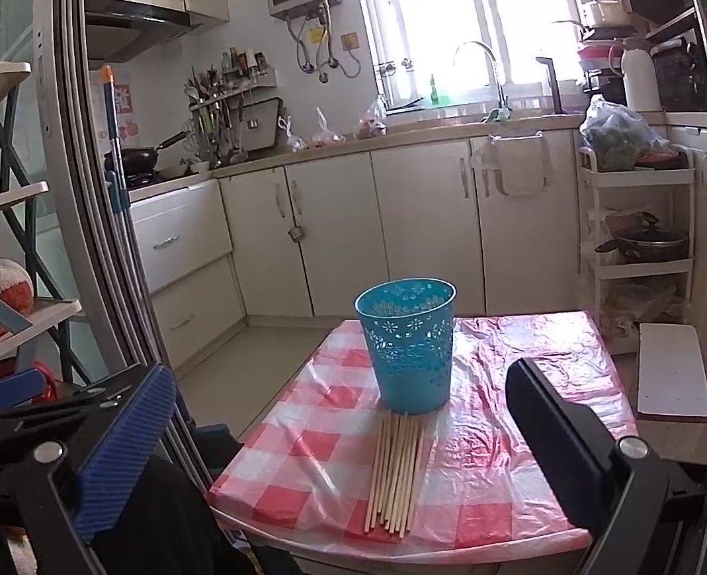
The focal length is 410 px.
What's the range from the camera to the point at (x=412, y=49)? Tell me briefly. About 5.7 feet from the camera.
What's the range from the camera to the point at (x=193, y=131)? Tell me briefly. About 6.8 feet from the camera.
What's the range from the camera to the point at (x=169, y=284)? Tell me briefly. About 4.8 feet from the camera.
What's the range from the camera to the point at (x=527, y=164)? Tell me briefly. About 3.8 feet from the camera.
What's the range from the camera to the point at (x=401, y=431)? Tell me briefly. About 1.7 feet from the camera.
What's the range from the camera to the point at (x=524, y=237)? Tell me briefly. About 4.4 feet from the camera.
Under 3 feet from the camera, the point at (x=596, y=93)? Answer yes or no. no
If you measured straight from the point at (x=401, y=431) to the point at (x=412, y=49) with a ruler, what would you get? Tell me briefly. I get 6.1 feet.
